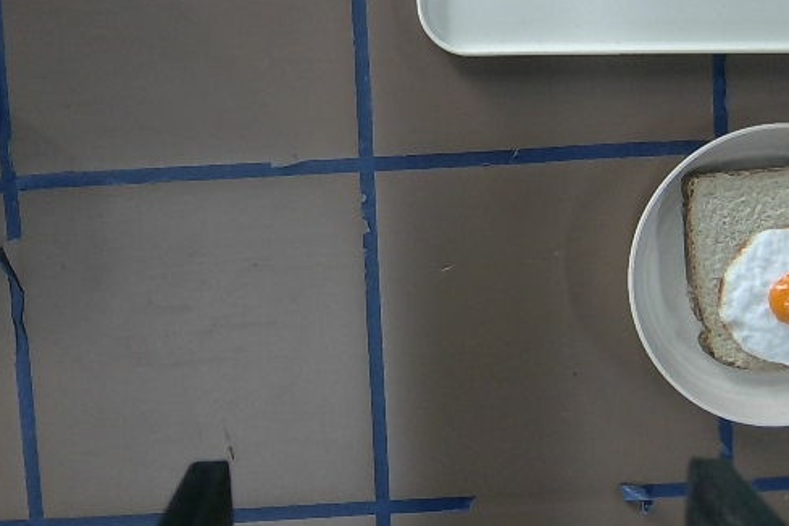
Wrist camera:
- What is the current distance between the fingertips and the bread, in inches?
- 15.4 inches
